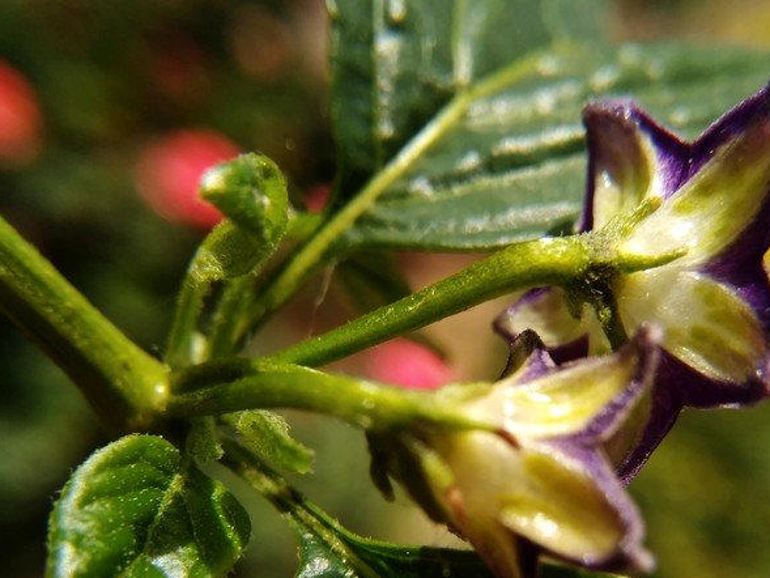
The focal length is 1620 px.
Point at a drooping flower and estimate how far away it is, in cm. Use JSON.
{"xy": [684, 250], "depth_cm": 7.1}
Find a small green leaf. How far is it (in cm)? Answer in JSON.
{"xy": [131, 555], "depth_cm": 6.7}
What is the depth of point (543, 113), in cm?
10.5
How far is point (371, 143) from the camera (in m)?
0.10
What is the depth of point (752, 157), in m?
0.07
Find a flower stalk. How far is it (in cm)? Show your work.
Location: (307, 395)
Endpoints: (174, 382), (490, 426)
Size in the image = sqrt((490 - 174)**2 + (426 - 382)**2) = 319 px
Physical size ~ 1.3 cm
Distance = focal length * physical size / size in the image = 1620 * 1.3 / 319 = 6.6 cm
